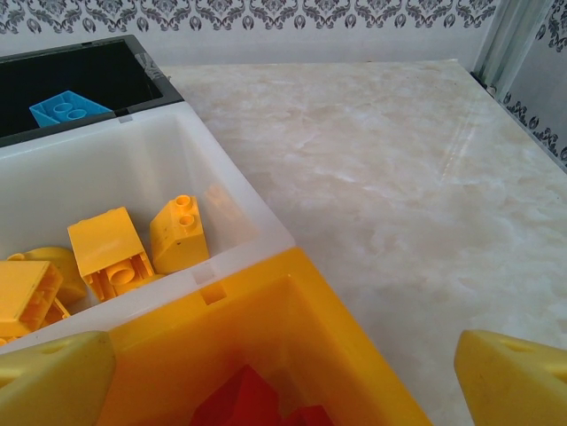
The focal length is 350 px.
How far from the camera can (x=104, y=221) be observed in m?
0.194

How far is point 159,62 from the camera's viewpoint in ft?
1.388

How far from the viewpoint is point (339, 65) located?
42.2cm

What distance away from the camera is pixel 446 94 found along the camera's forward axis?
377 mm

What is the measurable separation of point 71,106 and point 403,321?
10.53 inches

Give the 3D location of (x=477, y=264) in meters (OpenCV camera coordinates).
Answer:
(0.124, 0.031, 0.221)

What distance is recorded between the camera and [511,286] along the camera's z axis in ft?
0.690

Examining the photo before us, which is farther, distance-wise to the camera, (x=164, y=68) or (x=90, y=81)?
(x=164, y=68)

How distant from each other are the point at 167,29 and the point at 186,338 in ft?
1.304

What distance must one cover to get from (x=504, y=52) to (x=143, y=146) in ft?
1.449

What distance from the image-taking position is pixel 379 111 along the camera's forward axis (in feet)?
1.150

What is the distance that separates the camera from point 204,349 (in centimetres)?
12.0

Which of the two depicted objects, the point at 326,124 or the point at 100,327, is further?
the point at 326,124

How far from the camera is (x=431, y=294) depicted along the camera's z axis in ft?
0.679

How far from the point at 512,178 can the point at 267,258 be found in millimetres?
252

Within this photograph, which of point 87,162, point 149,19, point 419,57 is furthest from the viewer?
point 419,57

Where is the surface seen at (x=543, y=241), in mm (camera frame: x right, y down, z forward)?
(177, 17, 235)
